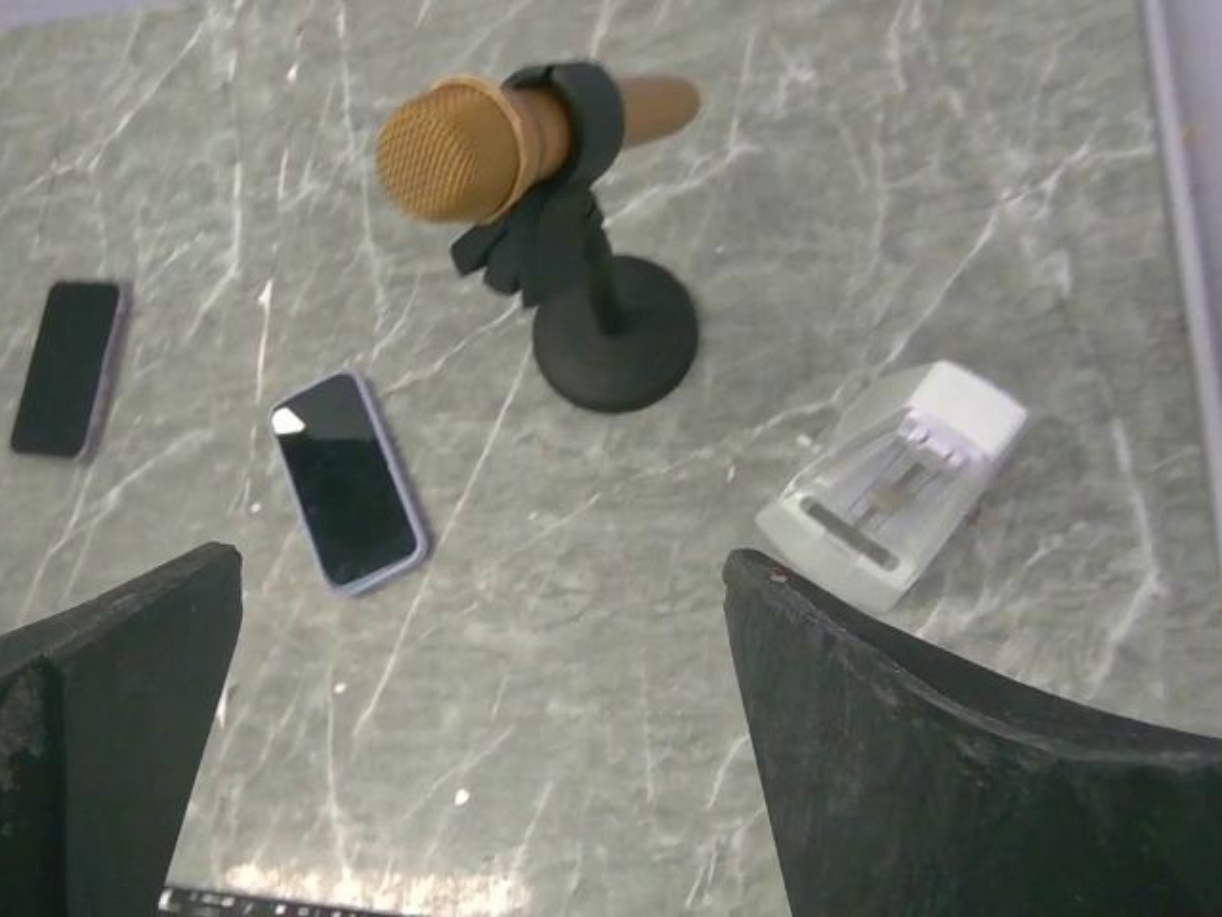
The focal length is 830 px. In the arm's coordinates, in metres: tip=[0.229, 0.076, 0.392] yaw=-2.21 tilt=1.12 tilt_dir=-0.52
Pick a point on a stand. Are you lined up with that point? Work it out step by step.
Stand: pixel (615, 319)
Where the gripper would land, going straight down: (659, 628)
Gap right in the image ≈ -0.016 m
Gap up in the image ≈ 0.190 m
Image right, in the arm's axes = (cos(yaw), sin(yaw)) = (cos(-2.21), sin(-2.21)) = (-0.597, -0.803)
Image up, in the arm's axes = (-sin(yaw), cos(yaw)) = (0.803, -0.597)
Move = gap right × image right + gap up × image up = -0.016 × (-0.597, -0.803) + 0.190 × (0.803, -0.597) = (0.162, -0.101) m
New position = tip + move = (0.229, 0.076) + (0.162, -0.101) = (0.391, -0.025) m
Distance to move = √(0.162² + (-0.101)²) = 0.191 m
Lined up (within 0.02 m)? 0.191 ≥ 0.02, so no
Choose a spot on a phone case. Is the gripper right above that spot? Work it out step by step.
Phone case: pixel (407, 564)
Where the gripper would land, going straight down: (659, 628)
Gap right in the image ≈ -0.161 m
Gap up in the image ≈ 0.042 m
Image right, in the arm's axes = (cos(yaw), sin(yaw)) = (cos(-2.21), sin(-2.21)) = (-0.597, -0.803)
Image up, in the arm's axes = (-sin(yaw), cos(yaw)) = (0.803, -0.597)
Move = gap right × image right + gap up × image up = -0.161 × (-0.597, -0.803) + 0.042 × (0.803, -0.597) = (0.130, 0.104) m
New position = tip + move = (0.229, 0.076) + (0.130, 0.104) = (0.359, 0.180) m
Distance to move = √(0.130² + 0.104²) = 0.166 m
Lined up (within 0.02 m)? 0.166 ≥ 0.02, so no
